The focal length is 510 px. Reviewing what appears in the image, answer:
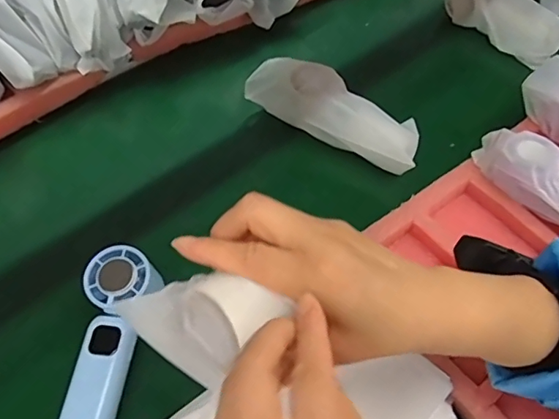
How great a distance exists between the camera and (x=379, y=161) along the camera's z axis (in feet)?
1.804

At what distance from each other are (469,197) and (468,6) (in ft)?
1.046

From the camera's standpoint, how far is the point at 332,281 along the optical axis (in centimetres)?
26.0

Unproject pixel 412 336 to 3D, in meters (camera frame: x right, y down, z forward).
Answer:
(0.074, 0.070, 0.285)

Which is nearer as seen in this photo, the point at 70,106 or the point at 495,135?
the point at 495,135

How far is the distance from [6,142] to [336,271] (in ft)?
1.649

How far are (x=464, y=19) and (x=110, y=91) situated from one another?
492mm

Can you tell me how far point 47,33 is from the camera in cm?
59.7

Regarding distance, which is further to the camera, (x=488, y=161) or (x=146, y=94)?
(x=146, y=94)

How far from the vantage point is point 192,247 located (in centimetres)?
27.8

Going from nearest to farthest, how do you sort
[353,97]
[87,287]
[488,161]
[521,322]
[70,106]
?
[521,322] < [87,287] < [488,161] < [353,97] < [70,106]

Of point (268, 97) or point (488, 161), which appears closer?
point (488, 161)

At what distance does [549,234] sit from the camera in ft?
1.558

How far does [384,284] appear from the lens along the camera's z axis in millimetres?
279

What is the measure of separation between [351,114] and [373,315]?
0.314 m

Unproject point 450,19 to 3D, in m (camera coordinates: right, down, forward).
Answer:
(0.248, -0.276, 0.725)

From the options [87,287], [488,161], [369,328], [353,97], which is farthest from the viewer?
[353,97]

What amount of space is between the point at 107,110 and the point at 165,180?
0.528 ft

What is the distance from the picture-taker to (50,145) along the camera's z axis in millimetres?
643

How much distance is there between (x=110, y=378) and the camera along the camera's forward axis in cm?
41.3

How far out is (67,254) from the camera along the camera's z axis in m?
0.538

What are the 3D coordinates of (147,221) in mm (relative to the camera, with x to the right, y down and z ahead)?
(-143, 13, 566)

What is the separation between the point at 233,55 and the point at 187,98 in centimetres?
9.0
